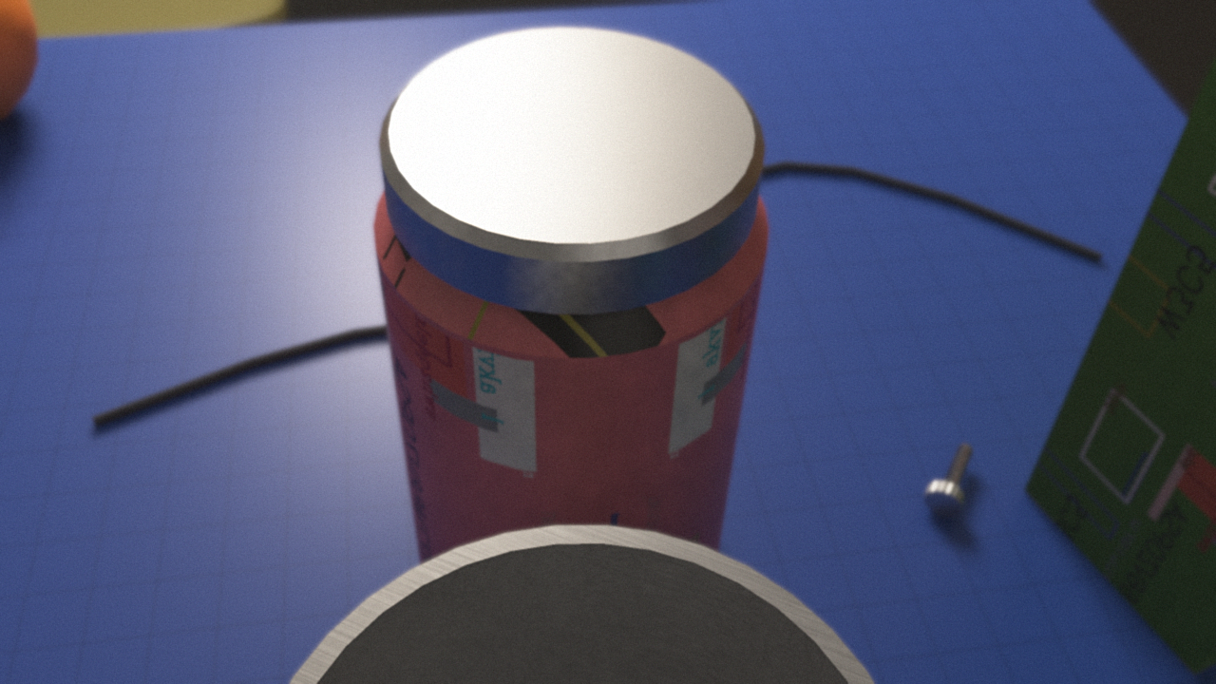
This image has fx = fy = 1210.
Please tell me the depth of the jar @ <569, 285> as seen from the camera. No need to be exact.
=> 19cm.
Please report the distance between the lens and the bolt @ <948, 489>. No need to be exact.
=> 30cm.
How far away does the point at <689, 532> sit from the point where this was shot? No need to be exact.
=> 24cm.
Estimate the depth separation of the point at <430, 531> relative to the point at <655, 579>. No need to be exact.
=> 9cm.
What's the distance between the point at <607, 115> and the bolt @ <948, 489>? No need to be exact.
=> 15cm.
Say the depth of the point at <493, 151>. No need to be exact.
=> 20cm.
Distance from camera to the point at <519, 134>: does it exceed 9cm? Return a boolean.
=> True
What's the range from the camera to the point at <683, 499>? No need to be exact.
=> 23cm.
